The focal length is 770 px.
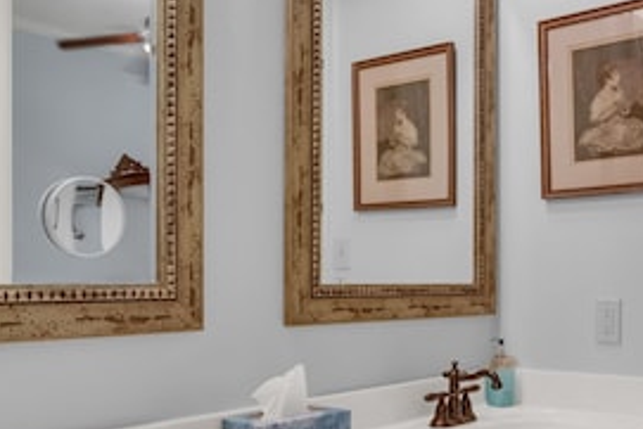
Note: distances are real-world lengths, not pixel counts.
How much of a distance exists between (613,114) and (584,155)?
0.13 metres

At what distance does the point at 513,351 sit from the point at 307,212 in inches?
31.7

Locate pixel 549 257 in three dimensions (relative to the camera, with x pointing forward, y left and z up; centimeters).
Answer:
(206, -63, -12)

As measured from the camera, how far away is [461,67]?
7.01ft

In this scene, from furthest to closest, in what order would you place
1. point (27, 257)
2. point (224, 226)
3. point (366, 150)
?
point (366, 150) → point (224, 226) → point (27, 257)

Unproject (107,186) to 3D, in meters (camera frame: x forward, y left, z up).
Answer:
(1.43, 0.36, 0.04)

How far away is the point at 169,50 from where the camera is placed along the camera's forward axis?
1502mm

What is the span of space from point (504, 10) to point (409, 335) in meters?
0.99

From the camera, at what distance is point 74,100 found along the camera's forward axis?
1407 mm

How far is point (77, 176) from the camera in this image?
140cm

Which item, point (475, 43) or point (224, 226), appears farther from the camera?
point (475, 43)

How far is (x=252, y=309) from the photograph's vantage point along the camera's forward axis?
1.61m

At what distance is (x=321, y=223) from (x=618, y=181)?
78 cm

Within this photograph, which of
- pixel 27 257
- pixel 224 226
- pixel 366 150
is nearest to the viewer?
pixel 27 257

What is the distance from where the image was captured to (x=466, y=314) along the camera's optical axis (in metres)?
2.07

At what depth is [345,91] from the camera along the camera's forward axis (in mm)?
1827

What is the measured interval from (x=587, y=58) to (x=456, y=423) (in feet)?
3.36

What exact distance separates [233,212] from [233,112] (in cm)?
20

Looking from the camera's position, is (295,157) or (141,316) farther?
(295,157)

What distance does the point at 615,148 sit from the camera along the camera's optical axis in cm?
191

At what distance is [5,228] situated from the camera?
1.31 meters

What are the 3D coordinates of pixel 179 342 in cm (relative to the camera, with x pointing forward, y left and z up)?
(148, 25, -24)
